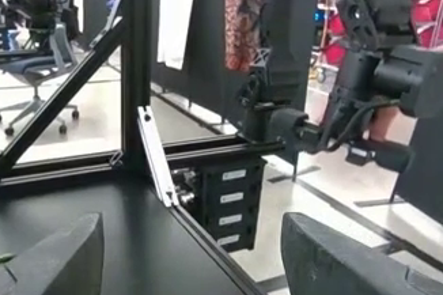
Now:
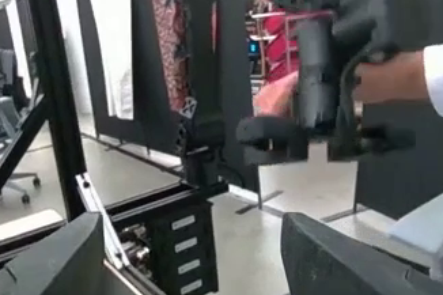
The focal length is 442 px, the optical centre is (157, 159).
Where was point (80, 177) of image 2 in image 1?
[143, 109]
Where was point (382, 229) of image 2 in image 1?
[415, 224]
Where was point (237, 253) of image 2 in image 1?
[262, 220]
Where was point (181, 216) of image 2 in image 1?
[233, 168]
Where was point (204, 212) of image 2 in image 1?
[256, 169]
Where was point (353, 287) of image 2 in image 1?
on the gripper
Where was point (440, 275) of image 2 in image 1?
out of view
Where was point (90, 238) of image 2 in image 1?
on the gripper
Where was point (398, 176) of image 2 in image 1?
out of view
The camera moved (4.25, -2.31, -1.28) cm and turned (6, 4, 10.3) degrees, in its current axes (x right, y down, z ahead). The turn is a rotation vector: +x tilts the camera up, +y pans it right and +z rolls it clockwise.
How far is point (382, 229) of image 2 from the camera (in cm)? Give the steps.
Match in image 1: (415, 224)
Lens distortion: small
Corrected for the turn = (415, 224) rotated by (-6, -4, -10.3) degrees = (390, 225)
Shift in x = 390 - 382 = 8 px, too small to triangulate
Depth ≈ 228.6 cm
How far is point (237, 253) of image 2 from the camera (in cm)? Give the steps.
Match in image 1: (262, 220)
Lens distortion: small
Corrected for the turn = (262, 220) rotated by (-6, -4, -10.3) degrees = (245, 249)
Shift in x = 245 - 237 = 8 px, too small to triangulate
Depth ≈ 231.3 cm
